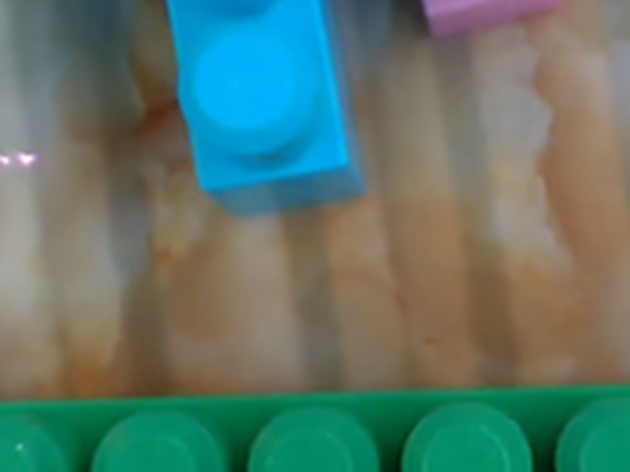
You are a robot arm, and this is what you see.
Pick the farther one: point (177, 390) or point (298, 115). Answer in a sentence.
My answer is point (177, 390).
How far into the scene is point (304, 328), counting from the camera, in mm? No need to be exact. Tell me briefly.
327 millimeters.
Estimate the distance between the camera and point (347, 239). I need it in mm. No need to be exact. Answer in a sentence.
That's 328 millimeters.
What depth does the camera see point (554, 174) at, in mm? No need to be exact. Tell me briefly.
About 323 millimeters from the camera.
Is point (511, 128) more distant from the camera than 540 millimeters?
no
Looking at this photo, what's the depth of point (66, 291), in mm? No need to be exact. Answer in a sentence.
It's 336 millimeters away.
